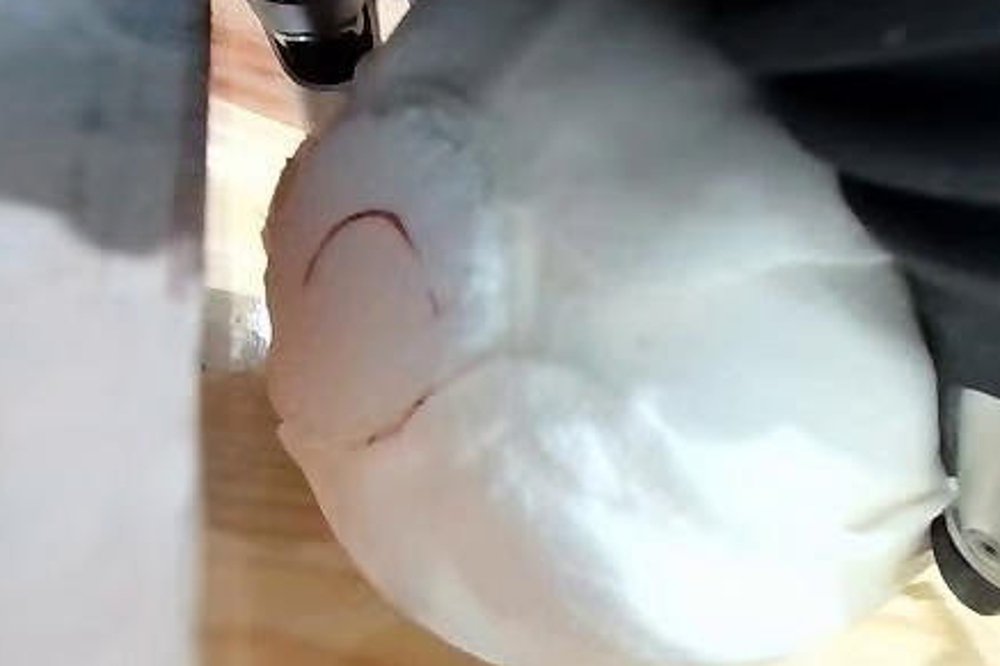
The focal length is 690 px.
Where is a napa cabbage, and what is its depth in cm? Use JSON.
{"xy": [586, 337], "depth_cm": 6.8}
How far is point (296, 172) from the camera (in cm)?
8.3
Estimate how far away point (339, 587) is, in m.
0.12
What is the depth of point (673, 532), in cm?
7.0
